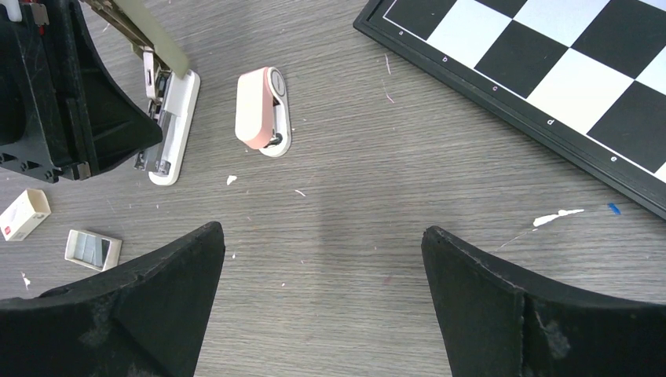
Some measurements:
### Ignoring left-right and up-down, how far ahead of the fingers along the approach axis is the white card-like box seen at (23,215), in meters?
0.126 meters

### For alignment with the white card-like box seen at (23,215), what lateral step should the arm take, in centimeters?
31.5 centimeters to the left

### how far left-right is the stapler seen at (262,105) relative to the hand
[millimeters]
43 millimeters to the left

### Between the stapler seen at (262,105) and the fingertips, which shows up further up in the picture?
the stapler seen at (262,105)

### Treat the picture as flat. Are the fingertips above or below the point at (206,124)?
below

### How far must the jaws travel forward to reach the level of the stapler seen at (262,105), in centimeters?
11.6 centimeters

